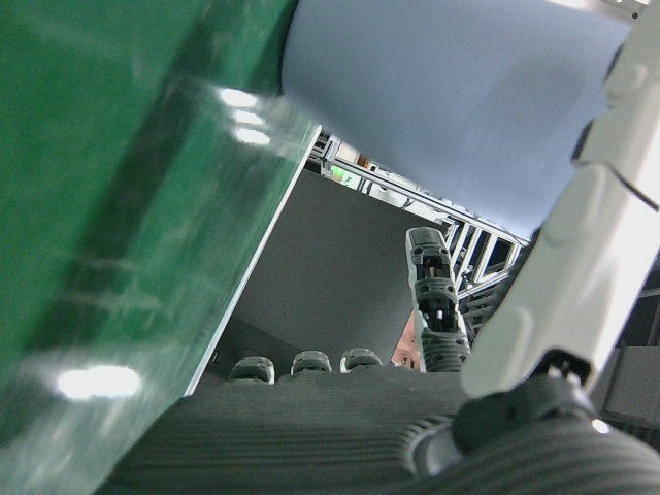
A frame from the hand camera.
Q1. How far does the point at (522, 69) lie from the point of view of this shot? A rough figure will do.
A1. about 4 in

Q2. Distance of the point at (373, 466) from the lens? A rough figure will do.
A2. about 3 in

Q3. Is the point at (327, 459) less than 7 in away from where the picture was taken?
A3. yes

